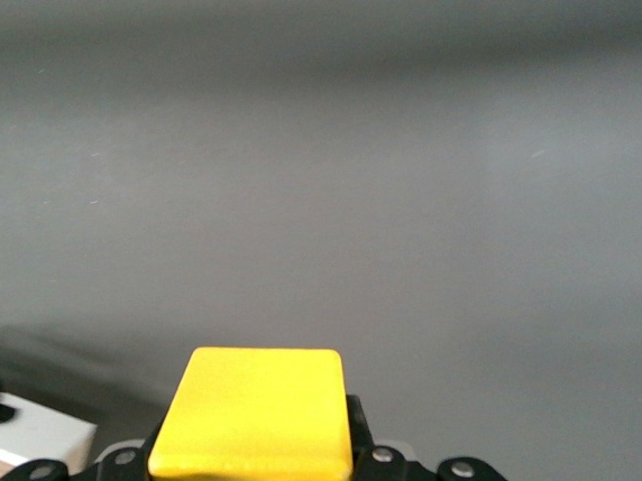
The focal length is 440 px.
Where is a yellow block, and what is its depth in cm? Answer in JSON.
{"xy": [251, 459], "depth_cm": 11.5}
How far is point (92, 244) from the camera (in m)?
0.529
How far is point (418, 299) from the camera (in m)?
0.511
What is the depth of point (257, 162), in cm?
50.3
